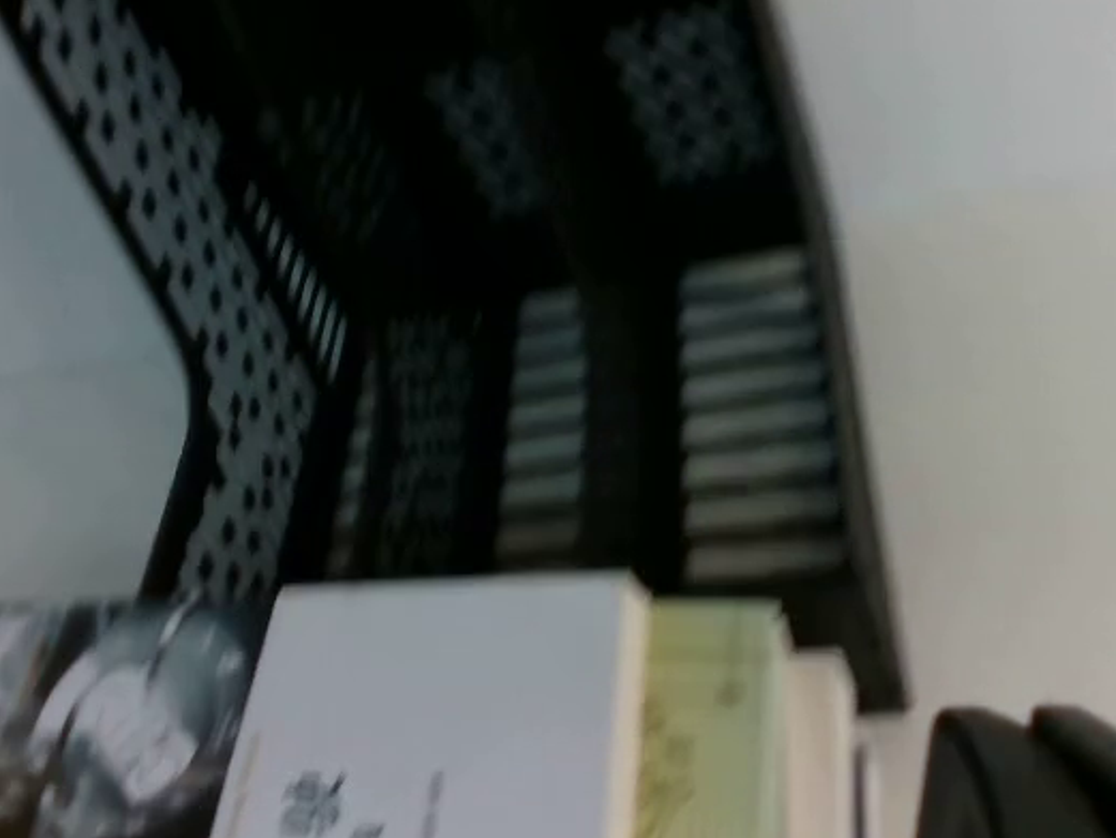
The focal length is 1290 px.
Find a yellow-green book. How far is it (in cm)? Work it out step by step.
Position in the image: (710, 798)
Edges: (641, 771), (783, 774)
Span in pixels = √((783 - 641)² + (774 - 771)²) = 142 px
Actual span ≈ 3.3 cm
Distance from the camera = focal length · actual span / span in pixels = 1290 · 3.3 / 142 = 30.0 cm
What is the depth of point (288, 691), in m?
0.36
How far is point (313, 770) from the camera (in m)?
0.34
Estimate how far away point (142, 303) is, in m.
0.67
